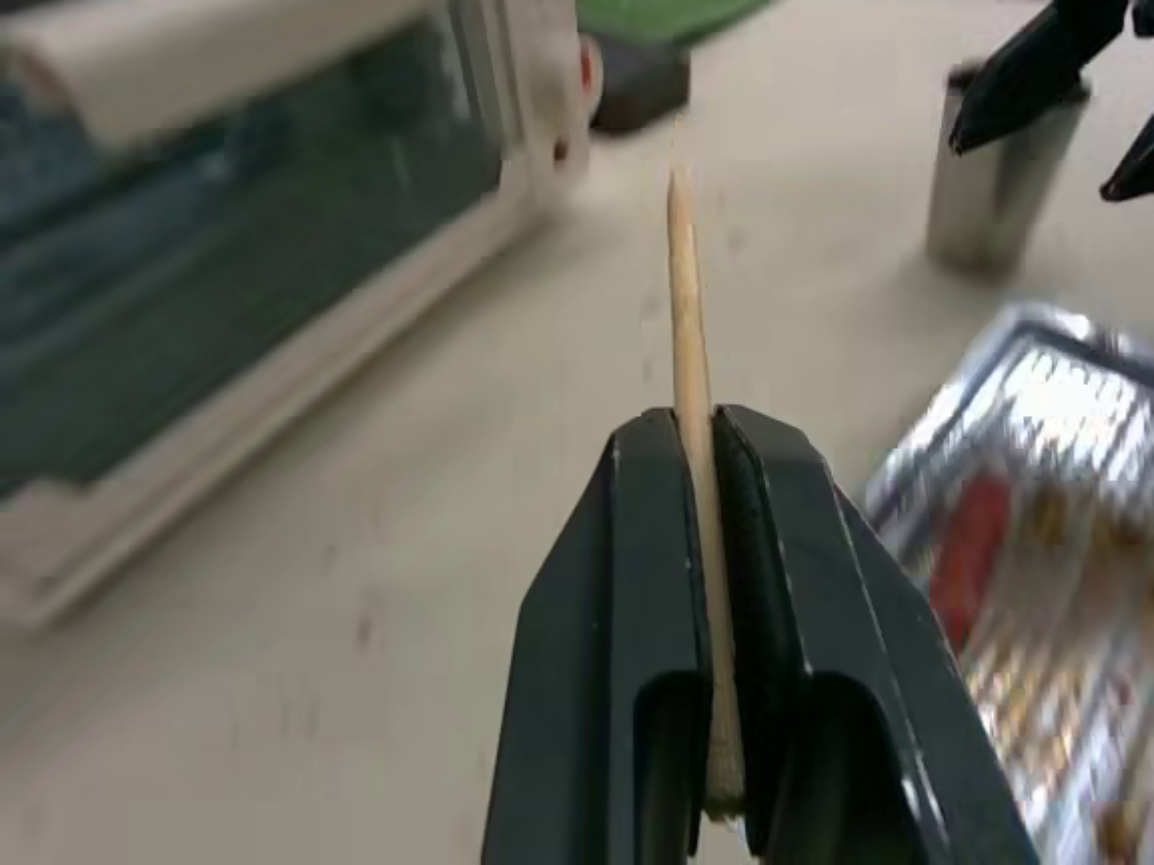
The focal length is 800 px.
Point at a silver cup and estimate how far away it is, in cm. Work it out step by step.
Pixel: (996, 183)
Edges: (935, 162), (1053, 182)
Apparent size = sqrt((1053 - 935)^2 + (182 - 162)^2) = 120 px
Actual size: about 5.1 cm
Depth = focal length * actual size / apparent size = 800 * 5.1 / 120 = 34.0 cm
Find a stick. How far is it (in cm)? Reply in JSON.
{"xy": [686, 335], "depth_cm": 11.8}
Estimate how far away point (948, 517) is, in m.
0.247
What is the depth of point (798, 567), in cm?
6.6
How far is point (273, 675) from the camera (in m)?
0.230
